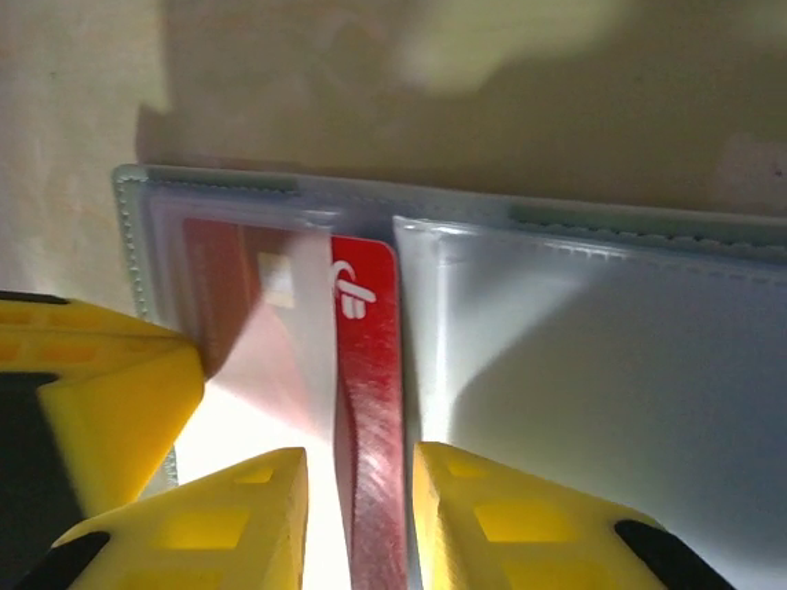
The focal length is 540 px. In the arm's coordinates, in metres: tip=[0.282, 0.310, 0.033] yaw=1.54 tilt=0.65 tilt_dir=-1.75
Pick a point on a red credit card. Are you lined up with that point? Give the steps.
Red credit card: at (365, 329)
Where the gripper would land if it went straight down: (395, 436)
Gap right in the image ≈ -0.007 m
Gap up in the image ≈ 0.021 m
Image right, in the arm's axes = (cos(yaw), sin(yaw)) = (cos(1.54), sin(1.54)) = (0.031, 1.000)
Image up, in the arm's axes = (-sin(yaw), cos(yaw)) = (-1.000, 0.031)
Move = gap right * image right + gap up * image up = -0.007 * (0.031, 1.000) + 0.021 * (-1.000, 0.031) = (-0.021, -0.006) m
Goal = tip + move = (0.282, 0.310) + (-0.021, -0.006) = (0.261, 0.304) m
Length of the move = sqrt((-0.021)^2 + (-0.006)^2) = 0.022 m
Lined up (within 0.02 m)? 0.022 >= 0.02, so no
